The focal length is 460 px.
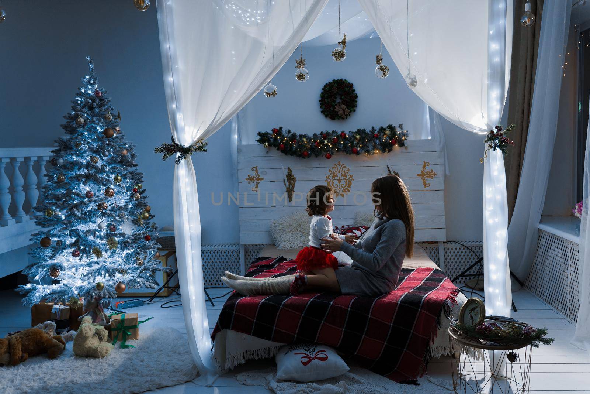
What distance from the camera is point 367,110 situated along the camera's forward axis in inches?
196

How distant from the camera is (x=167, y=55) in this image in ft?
9.24

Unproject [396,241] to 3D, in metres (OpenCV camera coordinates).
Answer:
(0.65, 0.28, 2.97)

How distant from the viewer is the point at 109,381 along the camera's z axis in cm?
290

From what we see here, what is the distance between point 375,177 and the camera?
4.80m

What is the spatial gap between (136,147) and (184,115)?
2.44 metres

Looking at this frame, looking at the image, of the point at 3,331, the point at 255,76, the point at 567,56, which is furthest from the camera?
the point at 567,56

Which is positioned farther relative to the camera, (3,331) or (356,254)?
(3,331)

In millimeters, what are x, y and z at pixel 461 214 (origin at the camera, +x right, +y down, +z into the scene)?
(1787, 190, 4973)

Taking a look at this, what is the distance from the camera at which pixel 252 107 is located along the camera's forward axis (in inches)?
199

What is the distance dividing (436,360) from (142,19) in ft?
14.6

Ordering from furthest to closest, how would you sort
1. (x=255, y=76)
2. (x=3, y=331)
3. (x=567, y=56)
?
(x=567, y=56) → (x=3, y=331) → (x=255, y=76)

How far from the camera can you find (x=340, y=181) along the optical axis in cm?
485

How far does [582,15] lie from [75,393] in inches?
196

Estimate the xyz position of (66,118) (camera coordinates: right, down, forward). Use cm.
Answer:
(-188, -65, 384)

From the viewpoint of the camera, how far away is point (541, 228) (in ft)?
14.0

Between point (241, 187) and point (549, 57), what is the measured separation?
3121 mm

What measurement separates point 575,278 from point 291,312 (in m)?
2.35

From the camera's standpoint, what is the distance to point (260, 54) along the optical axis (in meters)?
2.83

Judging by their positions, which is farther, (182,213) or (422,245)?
(422,245)

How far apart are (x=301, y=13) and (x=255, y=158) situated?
226 centimetres

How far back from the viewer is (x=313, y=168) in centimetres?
487

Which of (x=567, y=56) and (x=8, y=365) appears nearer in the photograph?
(x=8, y=365)
